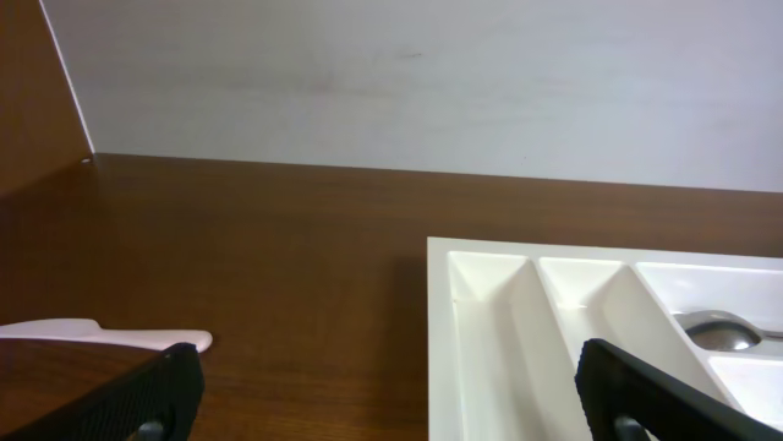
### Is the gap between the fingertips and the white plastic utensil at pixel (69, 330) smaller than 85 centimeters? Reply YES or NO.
YES

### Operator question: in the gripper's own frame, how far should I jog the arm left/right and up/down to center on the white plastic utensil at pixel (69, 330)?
26.4 centimeters to the left, then 14.8 centimeters down

